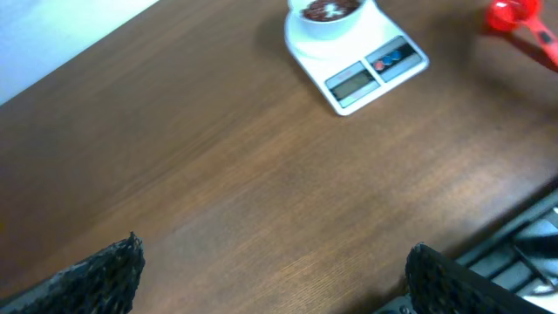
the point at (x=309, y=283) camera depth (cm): 35.4
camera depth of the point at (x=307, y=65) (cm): 44.8
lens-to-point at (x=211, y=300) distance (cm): 37.4
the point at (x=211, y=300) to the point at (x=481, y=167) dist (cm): 39.0
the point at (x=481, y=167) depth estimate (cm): 35.7
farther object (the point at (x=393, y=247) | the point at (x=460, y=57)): point at (x=460, y=57)
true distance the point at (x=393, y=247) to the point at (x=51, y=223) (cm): 54.9
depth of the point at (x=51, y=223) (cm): 48.0
